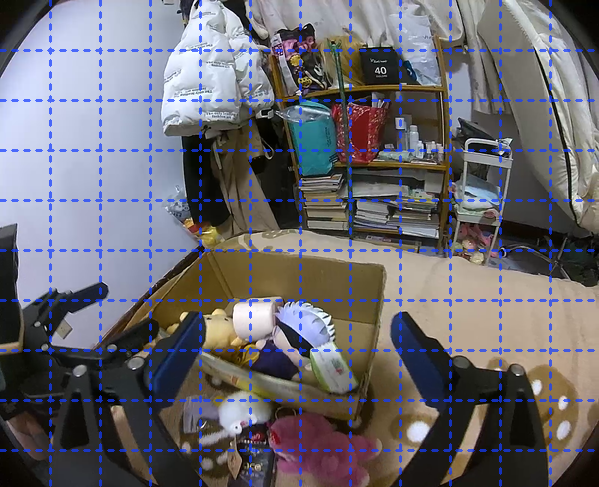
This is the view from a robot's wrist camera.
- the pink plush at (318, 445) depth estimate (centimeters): 16
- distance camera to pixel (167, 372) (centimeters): 7
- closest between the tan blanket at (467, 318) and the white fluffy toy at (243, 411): white fluffy toy
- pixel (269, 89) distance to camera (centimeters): 79
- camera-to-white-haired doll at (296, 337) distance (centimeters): 25
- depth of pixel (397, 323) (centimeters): 10
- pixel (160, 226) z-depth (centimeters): 108
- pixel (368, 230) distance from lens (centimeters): 106
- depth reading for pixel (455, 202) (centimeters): 74
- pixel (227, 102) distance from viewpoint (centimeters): 66
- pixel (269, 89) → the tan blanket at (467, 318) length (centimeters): 100
